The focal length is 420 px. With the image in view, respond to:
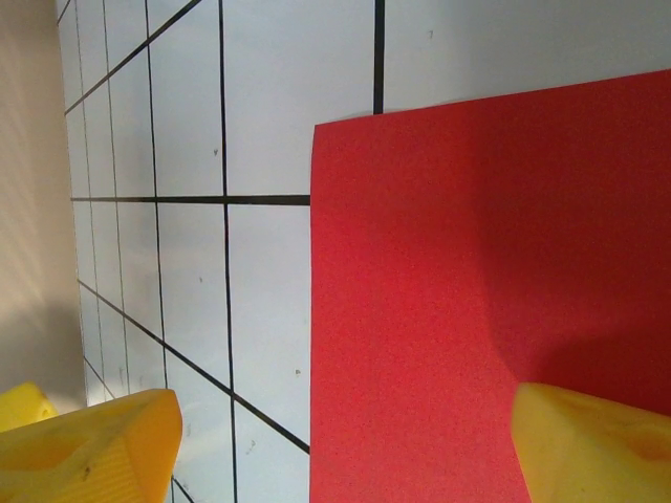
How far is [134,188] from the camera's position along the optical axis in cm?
30.8

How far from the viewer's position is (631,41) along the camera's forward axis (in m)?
0.076

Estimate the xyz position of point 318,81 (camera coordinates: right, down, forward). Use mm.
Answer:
(-6, -61, 143)

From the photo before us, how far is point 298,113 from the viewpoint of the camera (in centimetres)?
15.3

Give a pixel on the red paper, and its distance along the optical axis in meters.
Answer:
(472, 294), 0.106 meters

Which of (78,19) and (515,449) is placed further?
(78,19)

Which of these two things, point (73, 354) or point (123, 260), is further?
point (73, 354)

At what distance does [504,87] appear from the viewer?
0.095 meters

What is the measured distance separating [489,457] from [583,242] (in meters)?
0.060

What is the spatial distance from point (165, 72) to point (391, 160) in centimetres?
18.9

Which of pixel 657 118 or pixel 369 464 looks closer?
pixel 657 118

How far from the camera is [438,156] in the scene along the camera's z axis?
4.31 inches

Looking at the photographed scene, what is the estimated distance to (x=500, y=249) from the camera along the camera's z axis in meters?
0.099

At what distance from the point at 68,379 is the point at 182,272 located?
1.544 feet

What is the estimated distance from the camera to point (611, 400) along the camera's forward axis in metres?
0.078

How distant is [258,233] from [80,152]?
0.368 metres

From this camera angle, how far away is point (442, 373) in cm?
11.4

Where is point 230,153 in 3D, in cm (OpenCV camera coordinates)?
(-4.9, -4.8, 19.4)
